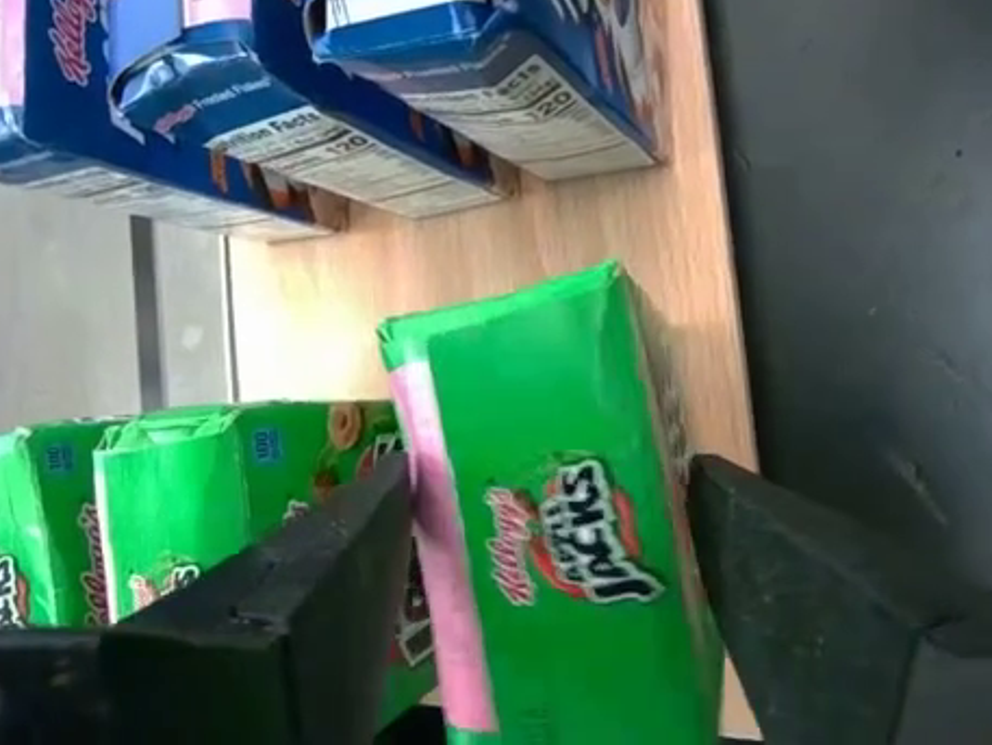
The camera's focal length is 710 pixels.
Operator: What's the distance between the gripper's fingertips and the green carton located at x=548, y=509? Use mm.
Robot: That's about 12 mm.
